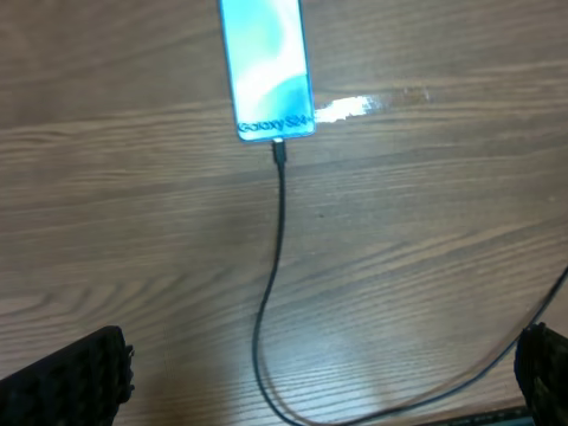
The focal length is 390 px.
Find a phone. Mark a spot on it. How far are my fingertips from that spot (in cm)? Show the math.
Where the fingertips would meet: pixel (311, 349), depth ≈ 9.5 cm
Phone: pixel (263, 25), depth ≈ 35.8 cm
Ahead = object depth - fingertip depth = 35.8 - 9.5 = 26.3 cm
Right of the fingertips ≈ -4.8 cm
Down from the fingertips ≈ -21.0 cm
Distance = √(ahead² + right² + down²) = √(26.3² + (-4.8)² + (-21.0)²) = 34.0 cm
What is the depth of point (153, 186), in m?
0.37
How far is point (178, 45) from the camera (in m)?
0.36
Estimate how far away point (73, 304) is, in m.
0.38
